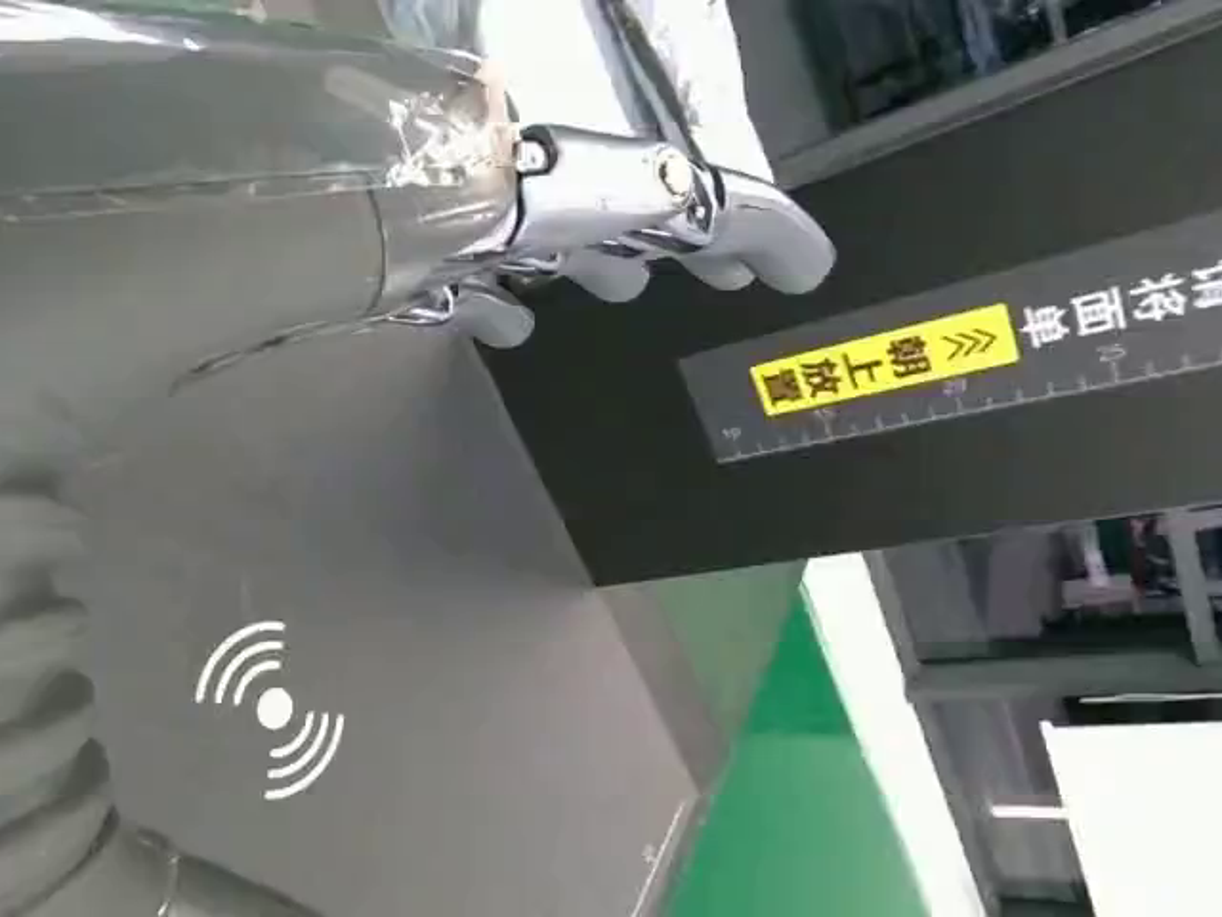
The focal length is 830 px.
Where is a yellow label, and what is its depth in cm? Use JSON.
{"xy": [881, 358], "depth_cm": 27.9}
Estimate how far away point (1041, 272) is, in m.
0.247
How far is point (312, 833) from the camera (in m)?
0.248
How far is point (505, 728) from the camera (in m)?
0.324
